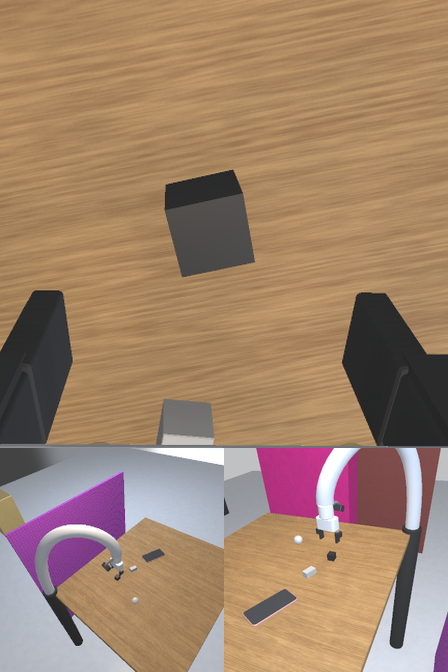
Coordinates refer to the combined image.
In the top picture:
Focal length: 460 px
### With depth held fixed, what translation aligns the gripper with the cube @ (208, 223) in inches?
0.1 in right and 0.1 in up, roughly.

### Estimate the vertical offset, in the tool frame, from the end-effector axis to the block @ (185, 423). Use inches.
A correction of 4.3 in down.

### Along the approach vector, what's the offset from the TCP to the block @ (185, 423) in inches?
2.6 in forward.

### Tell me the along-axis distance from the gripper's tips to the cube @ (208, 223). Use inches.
That'd be 2.3 in.

